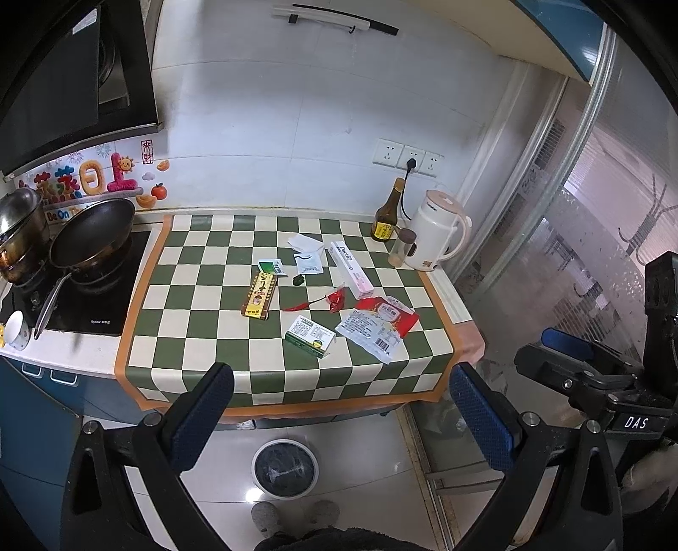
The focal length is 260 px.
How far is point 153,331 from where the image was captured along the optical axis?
49.0 centimetres

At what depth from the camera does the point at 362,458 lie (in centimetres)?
109.9

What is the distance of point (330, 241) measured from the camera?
860 millimetres

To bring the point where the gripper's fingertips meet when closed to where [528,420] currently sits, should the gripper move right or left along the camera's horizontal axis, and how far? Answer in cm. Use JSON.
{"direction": "right", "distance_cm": 6.6}

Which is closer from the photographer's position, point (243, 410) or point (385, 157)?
point (243, 410)

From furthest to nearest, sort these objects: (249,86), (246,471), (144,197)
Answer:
(246,471)
(144,197)
(249,86)

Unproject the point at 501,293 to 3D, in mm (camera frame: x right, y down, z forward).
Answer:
(571, 17, 790)

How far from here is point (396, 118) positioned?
678mm

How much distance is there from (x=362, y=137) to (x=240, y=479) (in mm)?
1454

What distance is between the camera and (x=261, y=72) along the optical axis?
1.608 feet

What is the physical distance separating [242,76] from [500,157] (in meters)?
0.823

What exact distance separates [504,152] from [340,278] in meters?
0.693

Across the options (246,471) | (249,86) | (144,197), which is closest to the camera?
(249,86)

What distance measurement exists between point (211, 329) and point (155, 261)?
312mm

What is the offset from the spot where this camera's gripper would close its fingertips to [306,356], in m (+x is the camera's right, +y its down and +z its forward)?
(-0.075, 0.117, 0.431)

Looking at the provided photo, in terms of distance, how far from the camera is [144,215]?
2.264 ft

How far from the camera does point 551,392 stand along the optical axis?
57.1 centimetres

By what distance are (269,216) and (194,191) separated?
11.20 inches

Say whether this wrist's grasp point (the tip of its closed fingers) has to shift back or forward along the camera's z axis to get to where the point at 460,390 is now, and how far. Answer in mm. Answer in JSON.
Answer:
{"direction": "back", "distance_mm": 29}

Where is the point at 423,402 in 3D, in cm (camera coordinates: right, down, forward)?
(44.7, 60.8, 123.8)

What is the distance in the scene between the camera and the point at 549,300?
0.605m

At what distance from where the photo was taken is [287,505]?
0.854 meters

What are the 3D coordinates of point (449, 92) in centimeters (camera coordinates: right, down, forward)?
(35.7, -63.8, 60.8)

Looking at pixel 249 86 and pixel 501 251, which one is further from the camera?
pixel 501 251

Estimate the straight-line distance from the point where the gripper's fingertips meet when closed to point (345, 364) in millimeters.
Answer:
464

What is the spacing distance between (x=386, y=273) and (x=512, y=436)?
0.773 m

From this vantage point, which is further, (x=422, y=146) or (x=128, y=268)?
(x=422, y=146)
